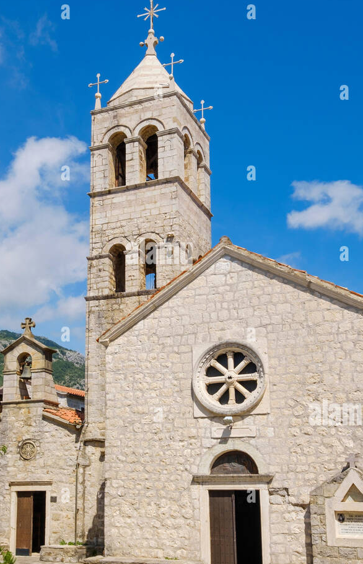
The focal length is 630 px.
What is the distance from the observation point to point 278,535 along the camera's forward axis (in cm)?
1365

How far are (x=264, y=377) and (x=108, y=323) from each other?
796 cm

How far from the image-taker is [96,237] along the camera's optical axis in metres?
22.5

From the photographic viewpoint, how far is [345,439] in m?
13.4

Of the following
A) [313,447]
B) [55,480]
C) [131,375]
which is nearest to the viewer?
[313,447]

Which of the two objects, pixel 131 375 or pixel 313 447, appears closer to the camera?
pixel 313 447

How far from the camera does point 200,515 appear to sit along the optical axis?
14.4 m

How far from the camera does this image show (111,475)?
1556cm

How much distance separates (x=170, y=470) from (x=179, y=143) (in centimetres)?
1227

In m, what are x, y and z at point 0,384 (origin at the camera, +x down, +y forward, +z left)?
(10.34, 62.55, 18.23)

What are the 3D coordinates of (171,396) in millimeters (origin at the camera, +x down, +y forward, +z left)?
(2825, 15395, 239)

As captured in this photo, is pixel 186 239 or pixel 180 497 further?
pixel 186 239

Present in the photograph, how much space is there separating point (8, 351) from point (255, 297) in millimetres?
9820

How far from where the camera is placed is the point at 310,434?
541 inches

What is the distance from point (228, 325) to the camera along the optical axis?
15.2m

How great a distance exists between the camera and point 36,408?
2041 centimetres

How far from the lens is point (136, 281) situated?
69.8 feet

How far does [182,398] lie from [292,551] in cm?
415

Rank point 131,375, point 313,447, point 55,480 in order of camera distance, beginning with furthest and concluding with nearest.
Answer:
point 55,480 → point 131,375 → point 313,447

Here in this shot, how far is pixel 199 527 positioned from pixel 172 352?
13.5ft

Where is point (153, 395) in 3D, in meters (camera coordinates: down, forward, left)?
(2.82, 15.63, 0.69)

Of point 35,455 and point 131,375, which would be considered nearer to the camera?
point 131,375

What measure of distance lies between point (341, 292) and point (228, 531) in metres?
5.98
